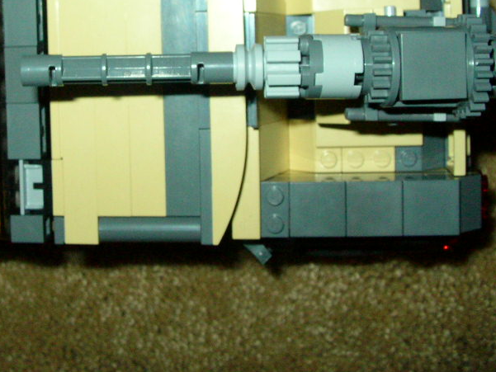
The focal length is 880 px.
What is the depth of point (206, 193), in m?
0.244
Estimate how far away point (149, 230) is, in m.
0.244
